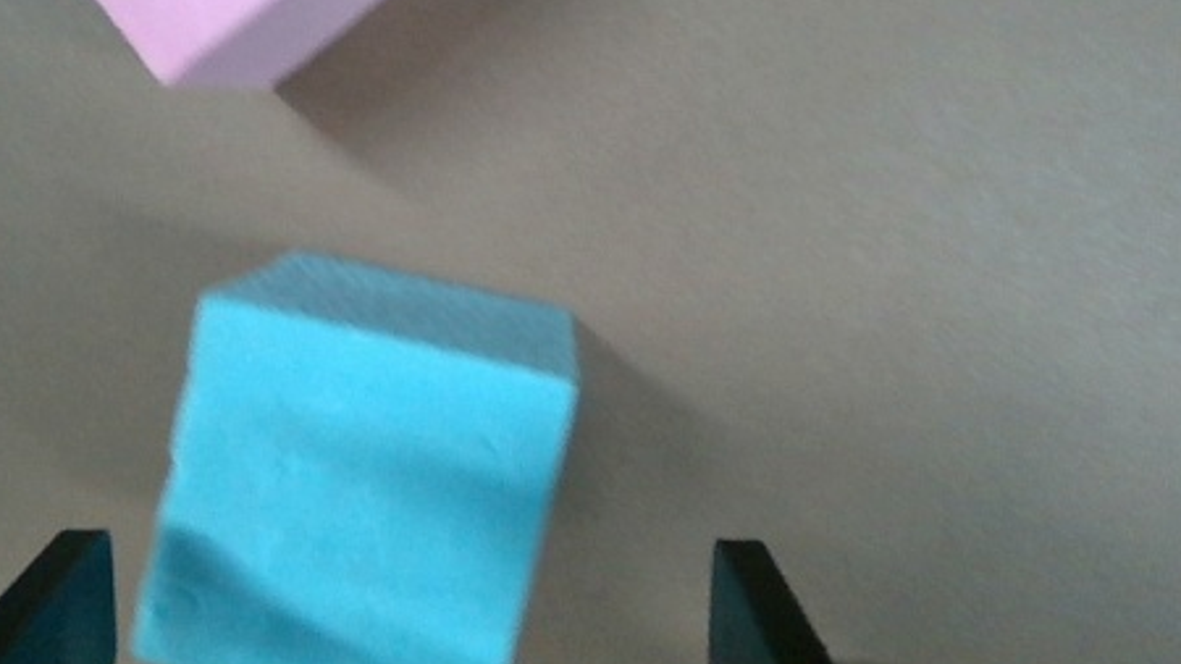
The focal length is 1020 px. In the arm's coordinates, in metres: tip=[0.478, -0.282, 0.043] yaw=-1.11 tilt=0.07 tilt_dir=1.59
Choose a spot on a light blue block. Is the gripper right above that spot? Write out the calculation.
Light blue block: pixel (358, 489)
Spot straight below the gripper: (414, 590)
Offset right in the image ≈ -0.008 m
Offset up in the image ≈ 0.018 m
Image right, in the arm's axes = (cos(yaw), sin(yaw)) = (cos(-1.11), sin(-1.11)) = (0.445, -0.896)
Image up, in the arm's axes = (-sin(yaw), cos(yaw)) = (0.896, 0.445)
Move = offset right * image right + offset up * image up = -0.008 * (0.445, -0.896) + 0.018 * (0.896, 0.445) = (0.013, 0.015) m
New position = tip + move = (0.478, -0.282) + (0.013, 0.015) = (0.491, -0.267) m
Length of the move = sqrt(0.013^2 + 0.015^2) = 0.01985 m
Lined up (within 0.02 m)? 0.01985 < 0.02, so yes
